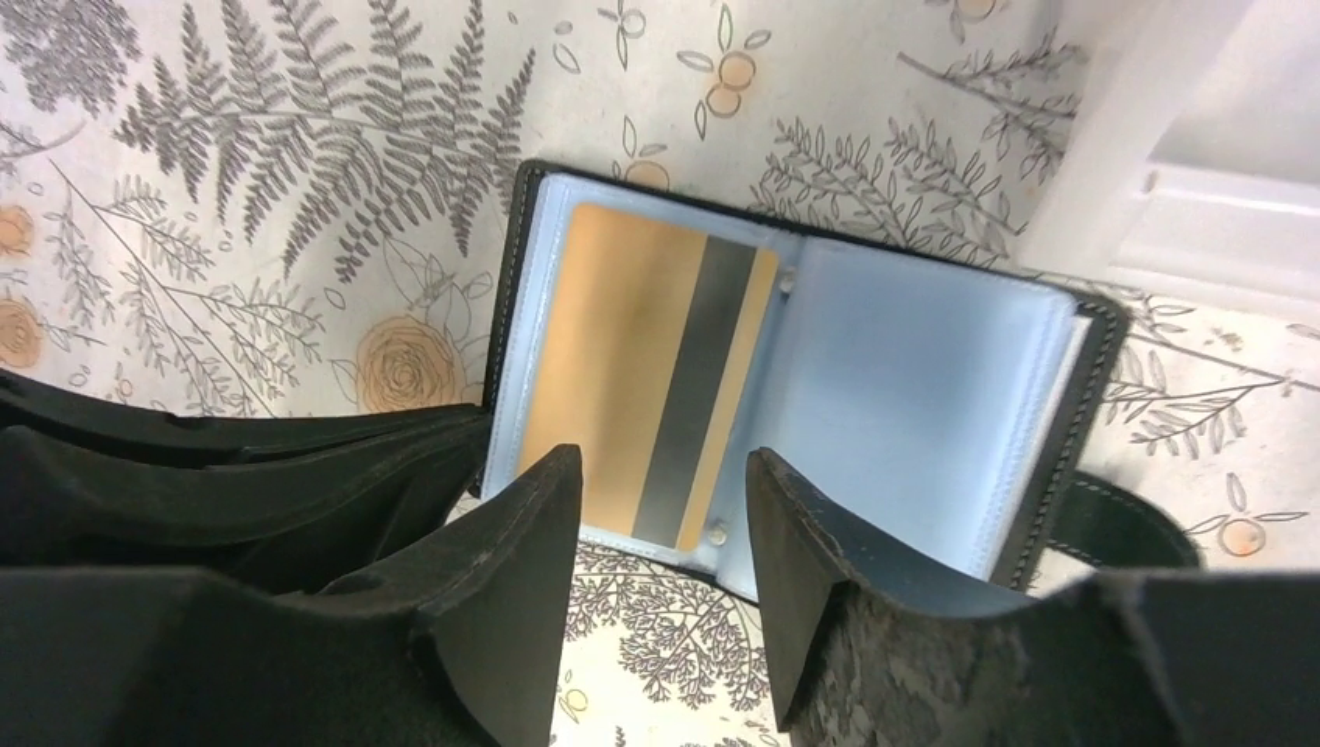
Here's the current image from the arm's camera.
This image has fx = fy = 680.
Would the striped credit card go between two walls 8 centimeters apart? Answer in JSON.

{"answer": true}

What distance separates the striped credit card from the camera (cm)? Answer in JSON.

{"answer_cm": 17.9}

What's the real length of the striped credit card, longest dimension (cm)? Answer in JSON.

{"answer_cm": 8.7}

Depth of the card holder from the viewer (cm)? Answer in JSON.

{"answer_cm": 17.8}

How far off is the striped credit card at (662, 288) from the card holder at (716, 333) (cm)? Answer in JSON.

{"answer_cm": 1.9}

